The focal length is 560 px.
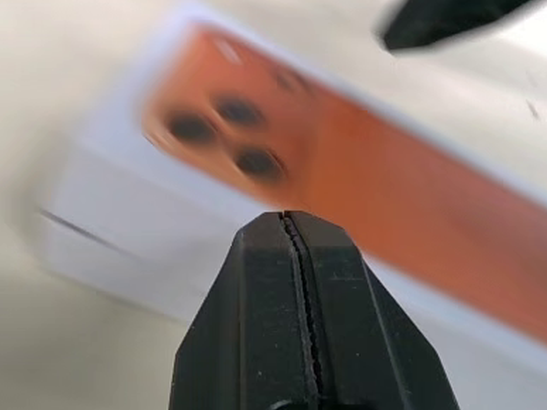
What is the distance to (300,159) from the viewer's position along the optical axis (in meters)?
0.150

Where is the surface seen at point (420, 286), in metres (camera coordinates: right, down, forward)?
(0.035, 0.019, 0.136)

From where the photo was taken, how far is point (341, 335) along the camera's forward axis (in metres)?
0.065

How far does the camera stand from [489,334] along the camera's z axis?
0.455ft

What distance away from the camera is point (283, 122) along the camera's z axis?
158mm

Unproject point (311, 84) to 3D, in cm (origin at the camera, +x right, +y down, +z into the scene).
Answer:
(1.2, -4.0, 18.4)

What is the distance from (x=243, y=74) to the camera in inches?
6.54

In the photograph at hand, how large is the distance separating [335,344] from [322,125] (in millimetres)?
115

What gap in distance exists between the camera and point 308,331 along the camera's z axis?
0.066 meters

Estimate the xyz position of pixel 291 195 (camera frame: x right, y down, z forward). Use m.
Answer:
(0.004, -0.002, 0.137)

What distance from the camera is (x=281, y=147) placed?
14.9 cm

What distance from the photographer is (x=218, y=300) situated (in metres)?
0.071

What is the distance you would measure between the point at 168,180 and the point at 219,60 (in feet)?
0.176

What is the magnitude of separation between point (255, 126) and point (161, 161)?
0.031 m

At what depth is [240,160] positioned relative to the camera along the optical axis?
0.137 metres

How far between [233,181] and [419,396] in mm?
79
